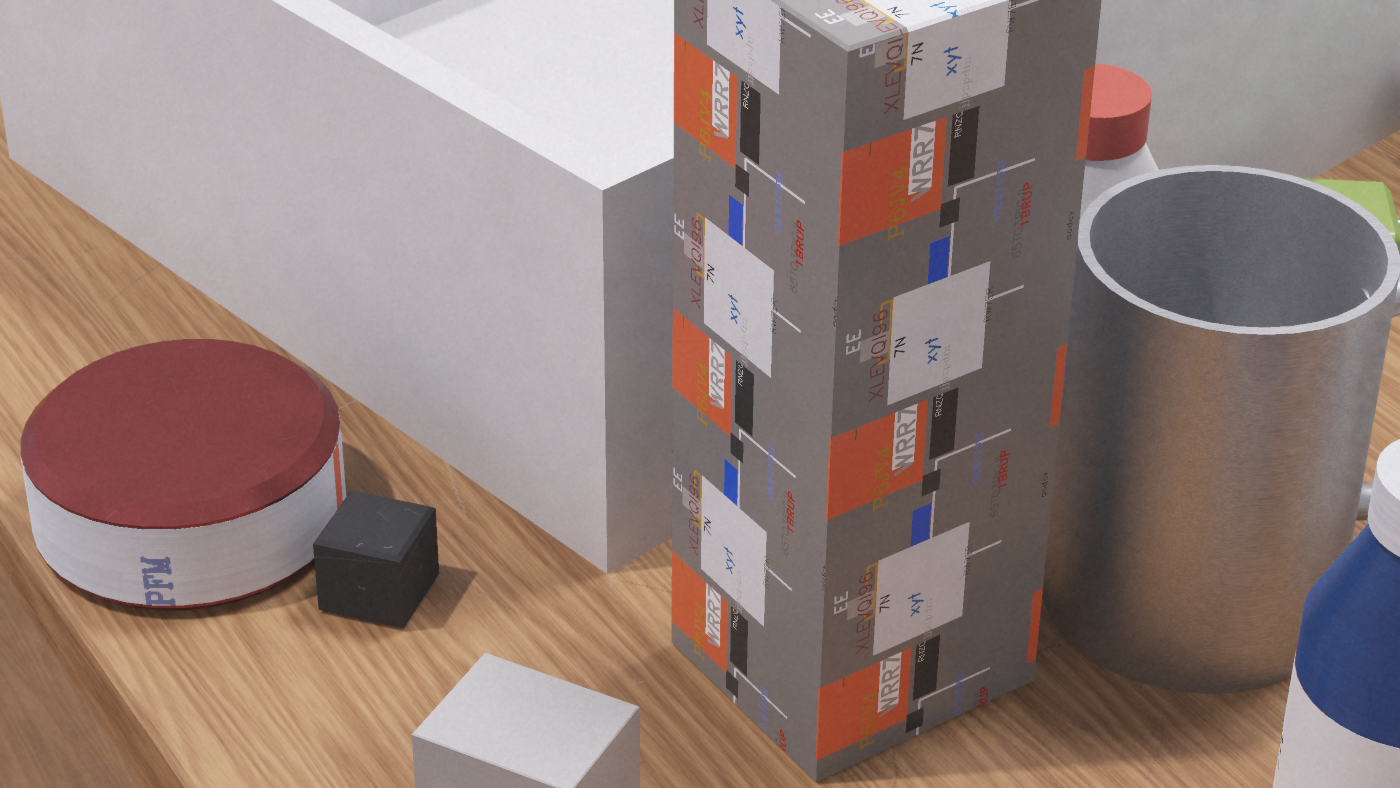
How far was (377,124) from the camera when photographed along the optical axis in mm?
761

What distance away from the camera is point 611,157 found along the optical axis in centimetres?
70.8

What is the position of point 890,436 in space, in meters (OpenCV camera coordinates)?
(0.044, 0.010, 0.648)

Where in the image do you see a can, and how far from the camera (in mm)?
(183, 473), 740 mm

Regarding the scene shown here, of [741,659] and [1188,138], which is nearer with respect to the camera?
[741,659]

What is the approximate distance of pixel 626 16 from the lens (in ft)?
3.357

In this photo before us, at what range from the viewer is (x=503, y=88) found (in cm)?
97.8

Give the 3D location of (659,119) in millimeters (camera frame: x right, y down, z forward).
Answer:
(-14, -93, 961)

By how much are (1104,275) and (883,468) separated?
0.255 ft

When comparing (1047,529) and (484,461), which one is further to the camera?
(484,461)

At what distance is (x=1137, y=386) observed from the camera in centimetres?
68.3

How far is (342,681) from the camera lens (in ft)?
2.383

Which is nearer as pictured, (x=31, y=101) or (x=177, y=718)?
(x=177, y=718)

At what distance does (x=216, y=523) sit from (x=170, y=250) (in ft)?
0.570

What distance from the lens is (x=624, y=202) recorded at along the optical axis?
0.703 m

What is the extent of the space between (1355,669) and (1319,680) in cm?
1.2

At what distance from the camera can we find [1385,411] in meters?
0.829

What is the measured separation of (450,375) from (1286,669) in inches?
9.41
